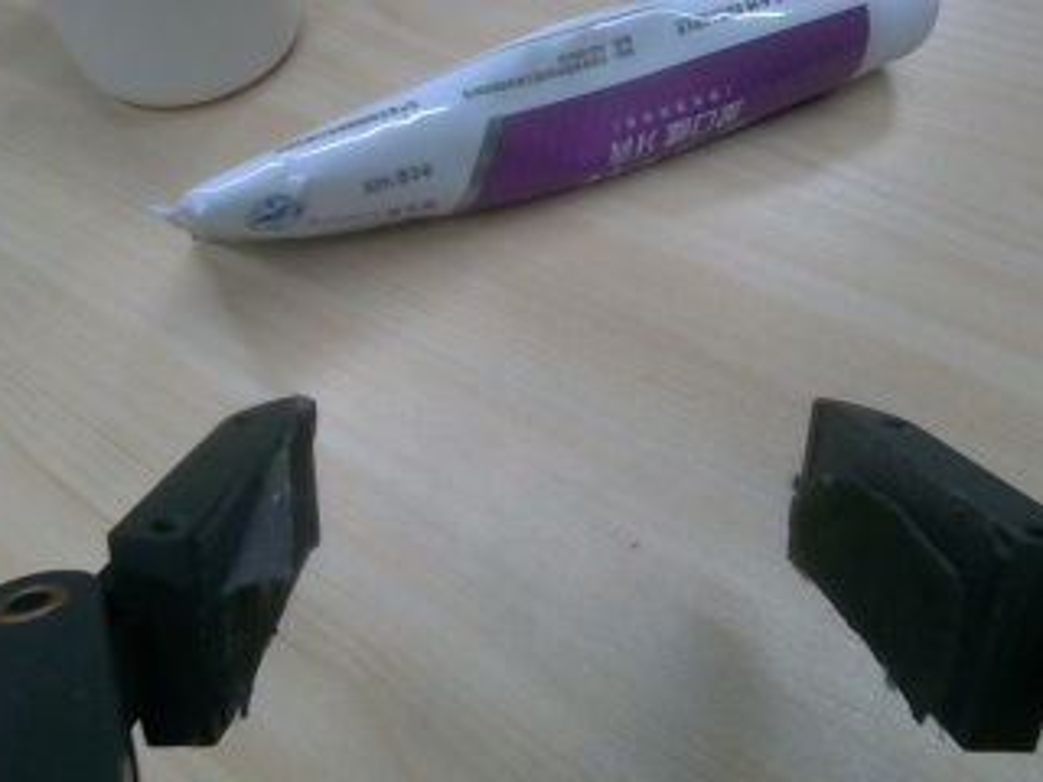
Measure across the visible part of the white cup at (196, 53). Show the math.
Real size ≈ 6.1 cm
Endpoints: (70, 53), (285, 53)
Size in the image = 285 − 70 = 215 px
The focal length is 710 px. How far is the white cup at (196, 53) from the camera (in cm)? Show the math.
Distance from the camera = focal length × real size / size in the image = 710 × 6.1 / 215 = 20.1 cm
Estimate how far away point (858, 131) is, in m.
0.188
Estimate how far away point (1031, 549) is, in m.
0.062
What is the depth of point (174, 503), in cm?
6.9
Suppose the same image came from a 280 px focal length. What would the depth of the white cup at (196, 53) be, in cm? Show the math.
Distance from the camera = focal length × real size / size in the image = 280 × 6.1 / 215 = 7.9 cm
